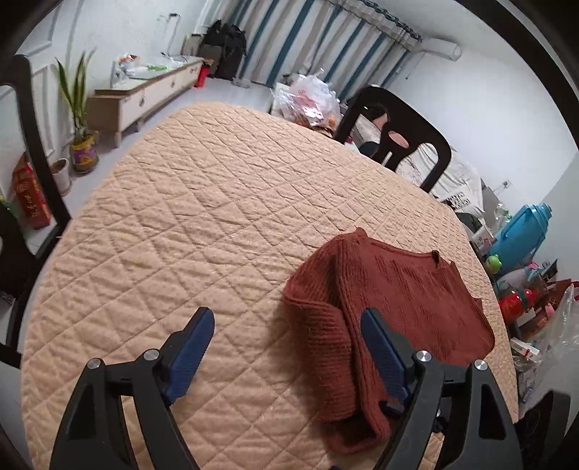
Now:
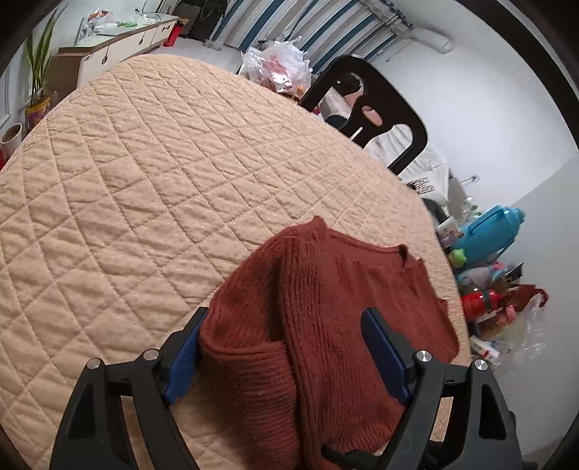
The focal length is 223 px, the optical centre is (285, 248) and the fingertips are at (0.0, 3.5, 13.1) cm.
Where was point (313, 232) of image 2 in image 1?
[357, 238]
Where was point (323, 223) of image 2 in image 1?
[364, 233]
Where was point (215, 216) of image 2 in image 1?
[285, 228]
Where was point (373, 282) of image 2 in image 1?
[408, 277]
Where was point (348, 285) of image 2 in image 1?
[386, 277]
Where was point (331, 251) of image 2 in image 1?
[371, 252]
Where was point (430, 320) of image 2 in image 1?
[465, 314]
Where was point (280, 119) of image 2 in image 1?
[321, 153]
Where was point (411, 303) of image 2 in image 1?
[444, 297]
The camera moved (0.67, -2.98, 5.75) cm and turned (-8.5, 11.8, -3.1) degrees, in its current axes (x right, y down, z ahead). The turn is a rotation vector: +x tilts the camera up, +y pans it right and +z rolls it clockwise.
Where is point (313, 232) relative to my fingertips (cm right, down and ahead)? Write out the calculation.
Match in image 1: (357, 238)
Lens distortion: small
Corrected for the turn = (357, 238) rotated by (8.5, -11.8, 3.1) degrees = (311, 208)
Shift in y = 208 - 232 = -24 px
Pixels from centre = 208 - 248 = -40 px
Depth = (focal length · move down - pixels from centre · move ahead) / shift = (223 · (-2.98) - (-40) · 5.75) / (-24) = (-664.54 - (-230)) / (-24) = -434.54 / (-24) = 18.1 cm
Right of the camera = (x - centre x) · depth / focal length = (313 - 285) · 18.1 / 223 = 2.3 cm
Down from the camera = (y - centre y) · depth / focal length = (232 - 248) · 18.1 / 223 = -1.3 cm
Offset = (right, down, depth) - fingertips = (2.3, -1.3, 18.1) - (0.0, 3.5, 13.1) = (2.3, -4.8, 5.0) cm
Would the fingertips close on that exact spot? no
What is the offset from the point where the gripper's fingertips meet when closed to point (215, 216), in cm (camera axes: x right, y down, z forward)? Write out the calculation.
Match in image 1: (285, 228)
Lens distortion: too large to triangulate
Estimated depth ≈ 15.0 cm
Right of the camera ≈ -4.9 cm
Down from the camera ≈ -2.3 cm
Offset = (right, down, depth) - fingertips = (-4.9, -2.3, 15.0) - (0.0, 3.5, 13.1) = (-4.9, -5.8, 1.9) cm
Would the fingertips close on that exact spot? no
